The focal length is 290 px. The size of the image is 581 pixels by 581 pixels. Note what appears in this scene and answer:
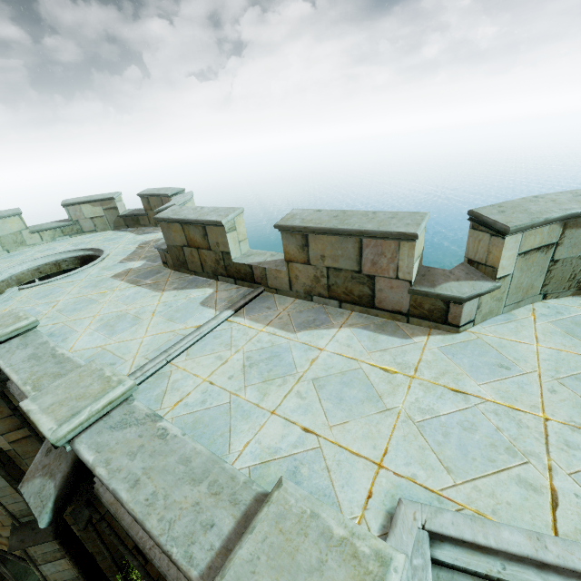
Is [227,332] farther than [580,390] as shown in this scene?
Yes

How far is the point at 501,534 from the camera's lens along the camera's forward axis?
2.05 m

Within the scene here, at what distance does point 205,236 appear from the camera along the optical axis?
20.7 ft

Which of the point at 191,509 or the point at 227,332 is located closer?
the point at 191,509

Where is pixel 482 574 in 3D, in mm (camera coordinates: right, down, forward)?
(1336, 1974, 2021)

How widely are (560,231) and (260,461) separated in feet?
16.2

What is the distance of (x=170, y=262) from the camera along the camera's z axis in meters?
7.67

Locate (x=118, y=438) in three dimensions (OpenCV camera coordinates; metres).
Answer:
(-1.82, 1.57, 3.07)

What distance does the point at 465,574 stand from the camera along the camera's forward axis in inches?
82.0

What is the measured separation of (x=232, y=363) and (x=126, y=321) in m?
2.78

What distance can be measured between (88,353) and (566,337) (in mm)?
7049

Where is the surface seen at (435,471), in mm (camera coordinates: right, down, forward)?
(1276, 1596, 2561)

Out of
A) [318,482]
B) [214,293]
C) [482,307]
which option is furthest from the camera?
[214,293]

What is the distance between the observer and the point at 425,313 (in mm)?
4254

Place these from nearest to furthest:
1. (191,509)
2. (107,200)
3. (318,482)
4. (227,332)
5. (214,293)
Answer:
(191,509) < (318,482) < (227,332) < (214,293) < (107,200)

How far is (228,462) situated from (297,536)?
113 centimetres

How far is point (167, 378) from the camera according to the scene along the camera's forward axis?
4.05 m

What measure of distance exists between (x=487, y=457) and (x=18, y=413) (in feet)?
26.3

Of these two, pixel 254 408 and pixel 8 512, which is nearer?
pixel 254 408

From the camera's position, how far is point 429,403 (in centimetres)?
318

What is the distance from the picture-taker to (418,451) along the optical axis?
273cm

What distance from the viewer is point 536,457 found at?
2568 millimetres

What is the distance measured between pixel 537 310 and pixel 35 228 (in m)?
16.7
